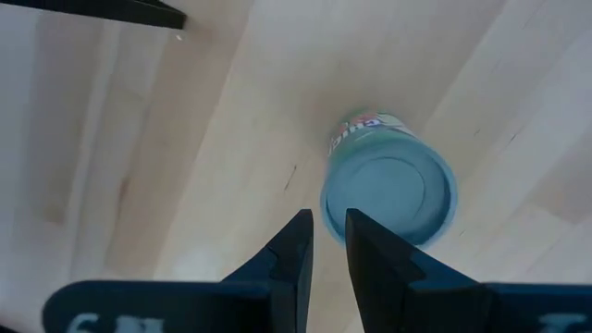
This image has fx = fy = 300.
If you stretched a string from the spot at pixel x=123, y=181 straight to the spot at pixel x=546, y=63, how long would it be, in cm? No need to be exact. 32 cm
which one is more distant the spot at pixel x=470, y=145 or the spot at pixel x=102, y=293 the spot at pixel x=470, y=145
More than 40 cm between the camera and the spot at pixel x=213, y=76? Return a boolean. false
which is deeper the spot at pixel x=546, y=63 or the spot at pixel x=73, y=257 the spot at pixel x=73, y=257
